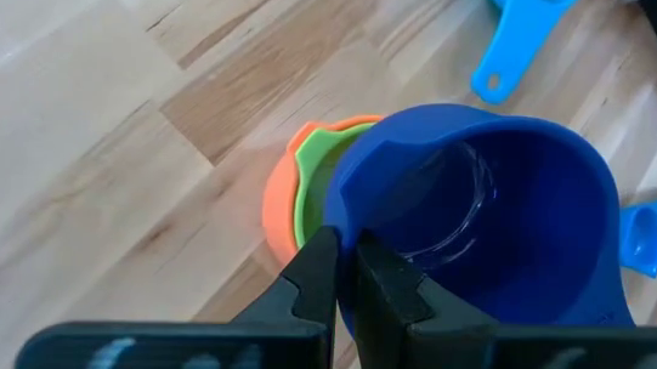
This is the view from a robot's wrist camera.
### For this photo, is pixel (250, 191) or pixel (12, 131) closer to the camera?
Pixel (12, 131).

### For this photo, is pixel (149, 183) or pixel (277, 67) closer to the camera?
Pixel (149, 183).

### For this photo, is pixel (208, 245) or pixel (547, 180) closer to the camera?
Pixel (547, 180).

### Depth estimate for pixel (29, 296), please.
15.8 centimetres.

